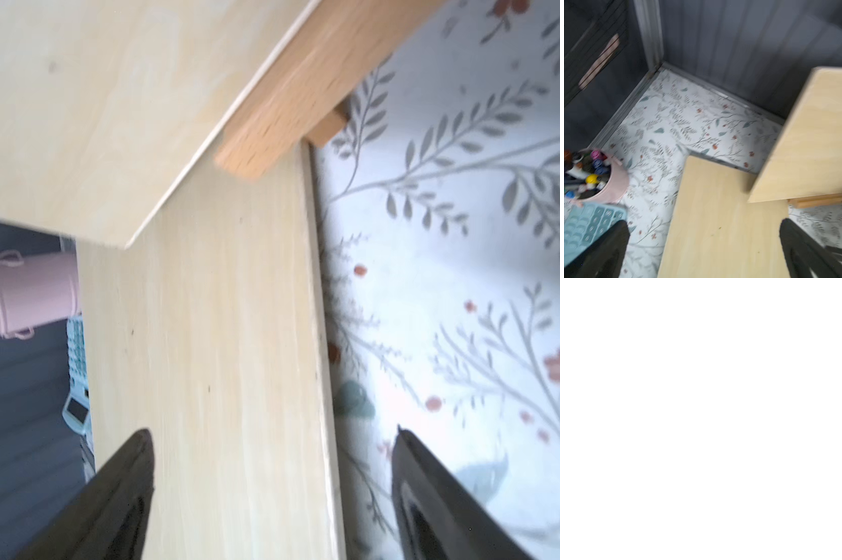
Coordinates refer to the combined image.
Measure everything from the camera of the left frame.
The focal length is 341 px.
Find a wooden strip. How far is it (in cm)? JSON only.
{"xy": [309, 78], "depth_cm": 10.2}
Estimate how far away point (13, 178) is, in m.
0.158
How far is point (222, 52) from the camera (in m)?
0.113
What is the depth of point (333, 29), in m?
0.091
